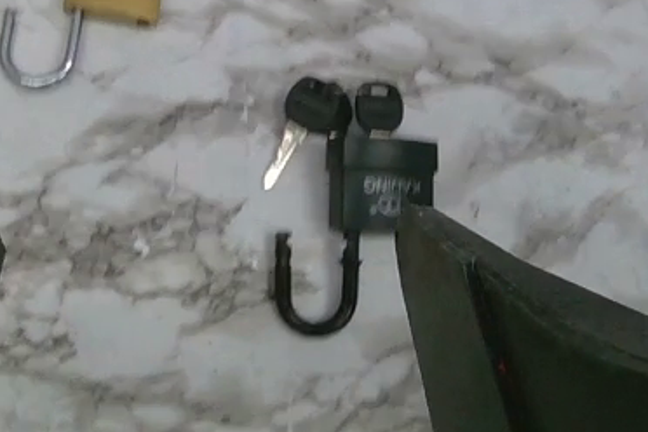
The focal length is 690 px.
Best lateral move for the gripper to clear the silver blade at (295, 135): left.
to line up with the gripper, the key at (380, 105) should go in the frame to the left.
